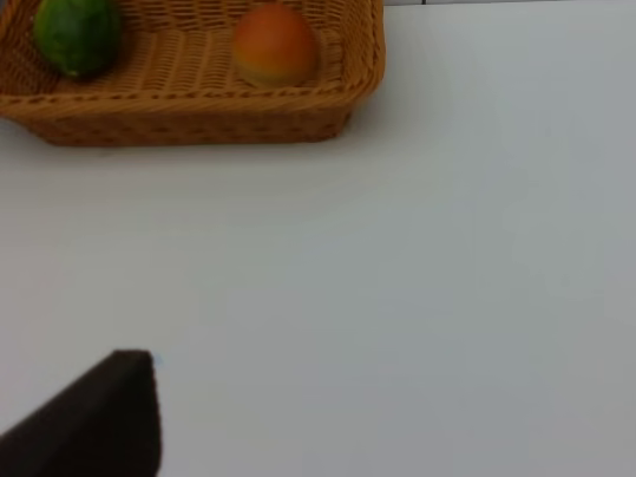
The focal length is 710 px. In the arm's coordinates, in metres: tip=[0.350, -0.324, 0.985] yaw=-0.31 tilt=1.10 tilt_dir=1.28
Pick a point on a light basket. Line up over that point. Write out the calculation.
Light basket: pixel (178, 123)
Where the gripper would land: below the image
Offset right in the image ≈ -0.154 m
Offset up in the image ≈ 0.321 m
Image right, in the arm's axes = (cos(yaw), sin(yaw)) = (cos(-0.31), sin(-0.31)) = (0.952, -0.305)
Image up, in the arm's axes = (-sin(yaw), cos(yaw)) = (0.305, 0.952)
Move = offset right × image right + offset up × image up = -0.154 × (0.952, -0.305) + 0.321 × (0.305, 0.952) = (-0.049, 0.353) m
New position = tip + move = (0.350, -0.324) + (-0.049, 0.353) = (0.301, 0.029) m
Distance to move = √((-0.049)² + 0.353²) = 0.356 m
Lined up before the move (within 0.02 m)? 0.356 ≥ 0.02, so no
